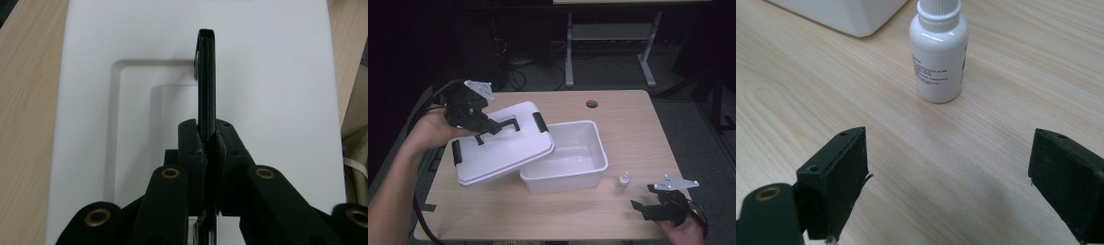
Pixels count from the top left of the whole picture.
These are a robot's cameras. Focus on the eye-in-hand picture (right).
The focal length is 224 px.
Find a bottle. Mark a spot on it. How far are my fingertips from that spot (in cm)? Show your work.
Where the fingertips would meet: at (944, 135), depth ≈ 11.2 cm
Bottle: at (938, 55), depth ≈ 11.4 cm
Ahead = object depth − fingertip depth = 11.4 − 11.2 = 0.2 cm
Right of the fingertips ≈ -0.3 cm
Down from the fingertips ≈ -4.1 cm
Total distance = √(ahead² + right² + down²) = √(0.2² + (-0.3)² + (-4.1)²) = 4.1 cm
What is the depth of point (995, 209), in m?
0.118
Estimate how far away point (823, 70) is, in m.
0.170
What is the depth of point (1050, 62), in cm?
16.5
